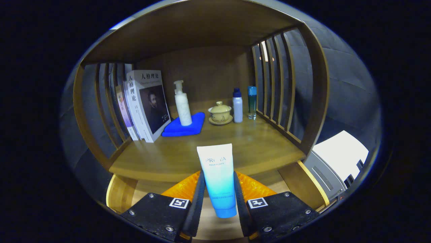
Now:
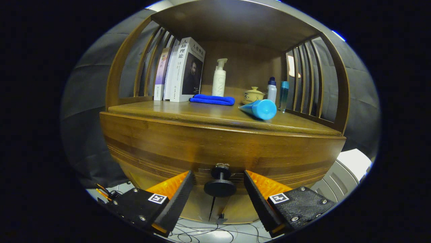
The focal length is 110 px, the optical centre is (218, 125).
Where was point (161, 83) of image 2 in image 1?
[131, 125]
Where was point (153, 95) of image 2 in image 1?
[130, 136]
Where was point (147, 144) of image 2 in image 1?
hidden
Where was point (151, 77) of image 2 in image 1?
[120, 122]
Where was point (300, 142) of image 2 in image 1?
hidden
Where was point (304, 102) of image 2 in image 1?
[274, 108]
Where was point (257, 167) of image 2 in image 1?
hidden
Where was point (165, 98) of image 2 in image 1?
[141, 138]
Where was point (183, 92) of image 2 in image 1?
[153, 131]
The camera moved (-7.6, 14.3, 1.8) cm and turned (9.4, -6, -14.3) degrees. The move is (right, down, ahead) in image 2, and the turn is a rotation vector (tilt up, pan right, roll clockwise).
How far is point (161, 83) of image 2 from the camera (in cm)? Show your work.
In image 1: (131, 125)
Lens distortion: too large to triangulate
Depth ≈ 31.3 cm
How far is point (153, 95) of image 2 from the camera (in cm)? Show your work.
In image 1: (130, 136)
Lens distortion: too large to triangulate
Depth ≈ 33.0 cm
